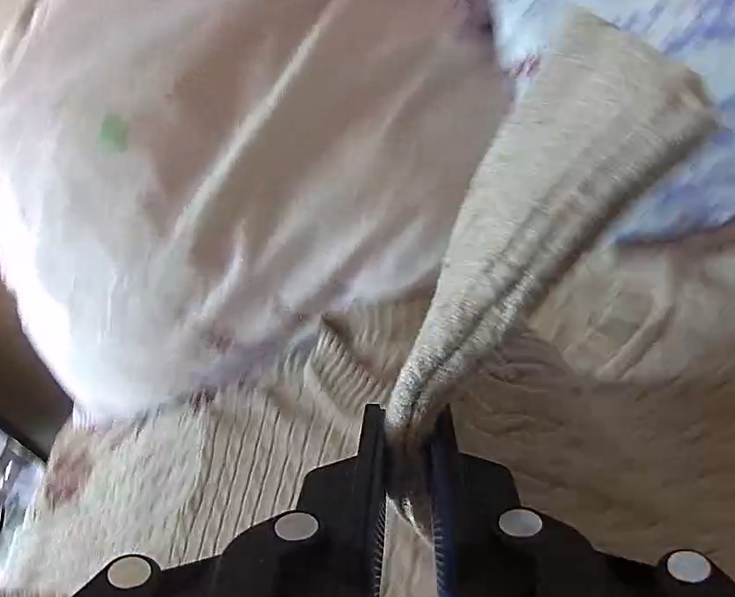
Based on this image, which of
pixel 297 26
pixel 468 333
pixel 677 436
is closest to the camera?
pixel 468 333

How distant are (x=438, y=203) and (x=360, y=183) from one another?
1.60 inches

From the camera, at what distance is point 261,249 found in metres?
0.301

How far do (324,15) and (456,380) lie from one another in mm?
211

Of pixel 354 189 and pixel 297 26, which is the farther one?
pixel 354 189

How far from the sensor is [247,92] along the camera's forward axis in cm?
25.8

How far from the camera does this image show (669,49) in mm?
171

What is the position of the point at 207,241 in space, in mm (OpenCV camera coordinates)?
(-91, -32, 299)

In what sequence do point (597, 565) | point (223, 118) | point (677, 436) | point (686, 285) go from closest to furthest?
point (597, 565) → point (677, 436) → point (686, 285) → point (223, 118)

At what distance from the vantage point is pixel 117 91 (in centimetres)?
26.2

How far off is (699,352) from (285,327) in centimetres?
24.2

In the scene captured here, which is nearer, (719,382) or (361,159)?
(719,382)

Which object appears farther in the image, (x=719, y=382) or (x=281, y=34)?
(x=281, y=34)

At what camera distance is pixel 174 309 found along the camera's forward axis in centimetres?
33.6

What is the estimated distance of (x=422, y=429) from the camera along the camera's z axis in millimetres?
102

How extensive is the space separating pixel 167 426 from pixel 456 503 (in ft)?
1.356

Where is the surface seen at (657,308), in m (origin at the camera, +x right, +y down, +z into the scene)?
(0.124, 0.005, 0.210)

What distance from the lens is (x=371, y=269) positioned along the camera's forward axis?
11.80 inches

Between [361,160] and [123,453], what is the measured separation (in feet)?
1.239

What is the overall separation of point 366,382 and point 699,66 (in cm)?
23.3

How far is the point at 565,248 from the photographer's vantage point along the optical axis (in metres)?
0.087

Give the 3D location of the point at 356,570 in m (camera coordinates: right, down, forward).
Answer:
(-0.002, 0.039, 0.070)

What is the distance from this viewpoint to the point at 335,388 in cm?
31.9
